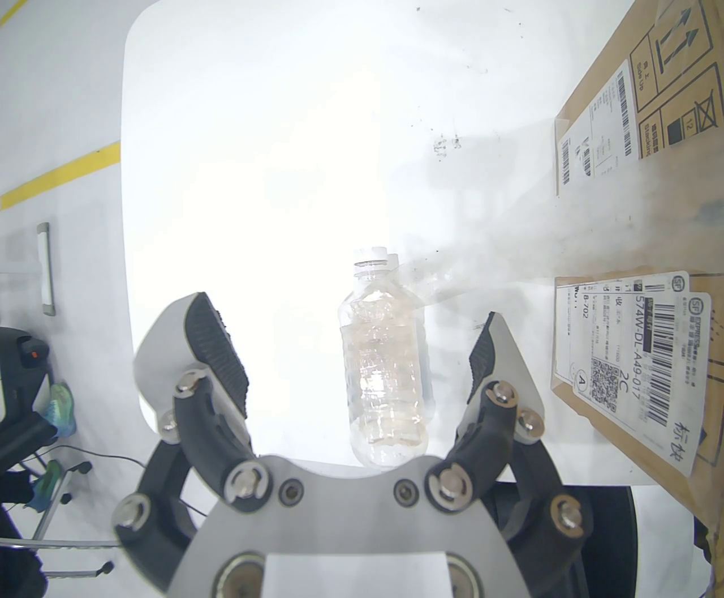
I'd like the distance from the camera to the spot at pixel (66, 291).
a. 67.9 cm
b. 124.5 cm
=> b. 124.5 cm
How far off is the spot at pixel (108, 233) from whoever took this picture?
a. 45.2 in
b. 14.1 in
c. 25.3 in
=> a. 45.2 in
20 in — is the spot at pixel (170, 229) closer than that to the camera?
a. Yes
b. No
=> a. Yes
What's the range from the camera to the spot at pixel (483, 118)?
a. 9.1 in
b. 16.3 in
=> a. 9.1 in
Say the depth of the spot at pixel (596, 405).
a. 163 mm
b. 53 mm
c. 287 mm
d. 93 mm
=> a. 163 mm
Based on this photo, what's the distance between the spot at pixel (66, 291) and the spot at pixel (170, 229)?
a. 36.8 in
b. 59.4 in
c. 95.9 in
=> b. 59.4 in
